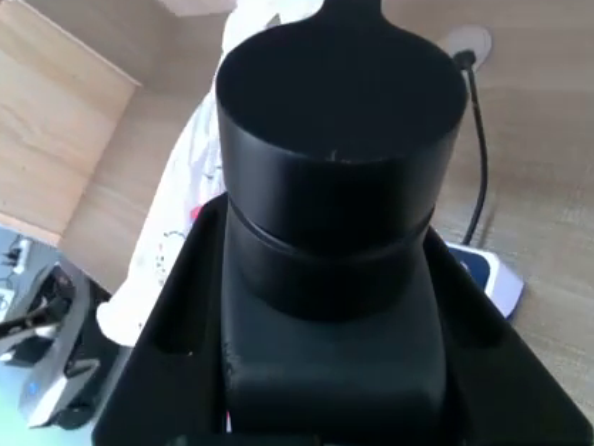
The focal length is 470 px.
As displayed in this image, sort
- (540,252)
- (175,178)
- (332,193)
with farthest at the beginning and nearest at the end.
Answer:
(175,178), (540,252), (332,193)

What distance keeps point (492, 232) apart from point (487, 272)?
0.241 feet

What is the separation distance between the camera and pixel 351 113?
0.212 feet

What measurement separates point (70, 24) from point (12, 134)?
19.9 cm

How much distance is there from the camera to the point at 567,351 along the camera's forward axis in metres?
0.33

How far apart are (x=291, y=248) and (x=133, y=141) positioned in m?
0.77

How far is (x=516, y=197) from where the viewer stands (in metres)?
0.39

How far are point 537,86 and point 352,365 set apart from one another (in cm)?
40.6

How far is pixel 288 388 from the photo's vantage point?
0.07m

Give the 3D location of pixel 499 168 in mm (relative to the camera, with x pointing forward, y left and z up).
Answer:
(404, -168, 45)

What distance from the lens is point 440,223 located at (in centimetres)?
41.6

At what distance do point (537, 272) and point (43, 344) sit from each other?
5.703ft

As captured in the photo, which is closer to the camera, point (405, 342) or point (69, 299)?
point (405, 342)

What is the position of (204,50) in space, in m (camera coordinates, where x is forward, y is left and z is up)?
(0.736, 0.147, 0.273)

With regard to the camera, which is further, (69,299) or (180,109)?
(69,299)

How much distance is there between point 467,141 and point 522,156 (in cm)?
4.8

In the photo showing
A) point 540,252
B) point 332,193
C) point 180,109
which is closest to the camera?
point 332,193

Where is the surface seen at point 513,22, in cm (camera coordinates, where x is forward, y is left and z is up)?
(44.2, -19.6, 18.3)

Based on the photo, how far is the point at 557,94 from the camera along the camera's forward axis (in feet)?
1.30

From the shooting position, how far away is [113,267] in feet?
2.23

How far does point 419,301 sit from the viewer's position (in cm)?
8.6

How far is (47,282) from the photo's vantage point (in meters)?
1.74
